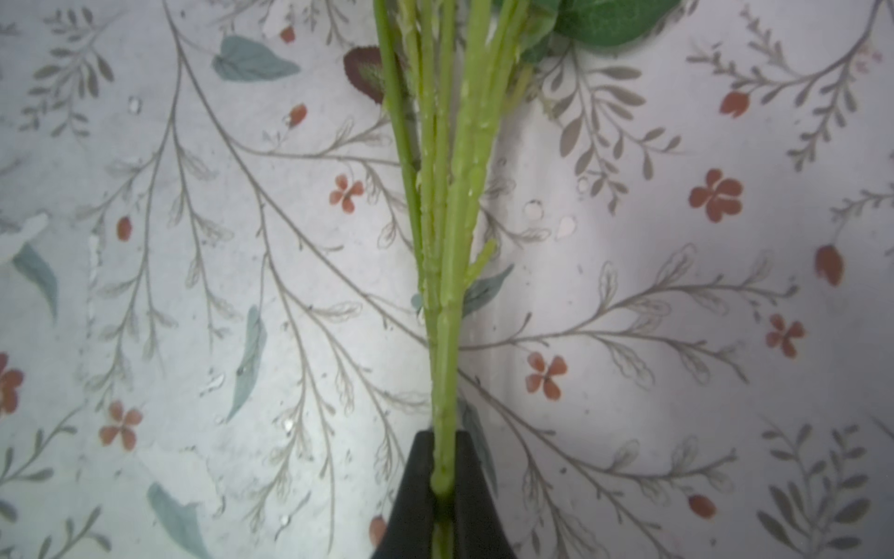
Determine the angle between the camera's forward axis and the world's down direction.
5 deg
